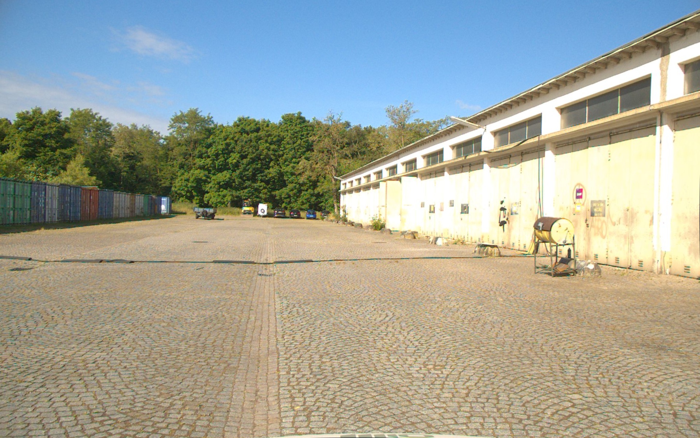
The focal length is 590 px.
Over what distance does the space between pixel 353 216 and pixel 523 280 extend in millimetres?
54777

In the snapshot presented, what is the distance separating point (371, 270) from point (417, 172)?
23346mm

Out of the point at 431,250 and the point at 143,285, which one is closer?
the point at 143,285

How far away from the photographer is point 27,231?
2951 centimetres

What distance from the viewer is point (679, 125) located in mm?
14038

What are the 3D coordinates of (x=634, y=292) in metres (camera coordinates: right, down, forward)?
(5.31, 1.40, 11.19)

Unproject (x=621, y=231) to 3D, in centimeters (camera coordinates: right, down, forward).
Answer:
(736, 41, 1630)

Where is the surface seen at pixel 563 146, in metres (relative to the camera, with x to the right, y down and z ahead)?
(6.91, -2.20, 19.57)

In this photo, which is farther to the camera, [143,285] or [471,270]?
[471,270]

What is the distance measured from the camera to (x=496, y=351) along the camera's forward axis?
6684mm

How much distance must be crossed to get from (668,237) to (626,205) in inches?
79.0

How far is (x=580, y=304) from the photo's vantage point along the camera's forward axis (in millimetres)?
9752

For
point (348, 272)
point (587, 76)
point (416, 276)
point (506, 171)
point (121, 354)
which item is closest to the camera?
point (121, 354)

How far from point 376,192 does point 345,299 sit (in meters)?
43.8

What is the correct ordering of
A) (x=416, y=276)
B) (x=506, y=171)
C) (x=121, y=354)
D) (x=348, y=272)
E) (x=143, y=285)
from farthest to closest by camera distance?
(x=506, y=171), (x=348, y=272), (x=416, y=276), (x=143, y=285), (x=121, y=354)

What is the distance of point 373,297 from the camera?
10809 mm

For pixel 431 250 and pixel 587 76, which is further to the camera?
pixel 431 250

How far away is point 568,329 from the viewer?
25.2ft

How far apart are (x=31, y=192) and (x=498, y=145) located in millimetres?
27435

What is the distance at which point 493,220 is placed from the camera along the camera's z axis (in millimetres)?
25561

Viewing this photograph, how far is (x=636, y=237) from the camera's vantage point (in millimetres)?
15595

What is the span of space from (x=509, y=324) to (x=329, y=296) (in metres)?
3.78

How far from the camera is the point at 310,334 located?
24.5 ft
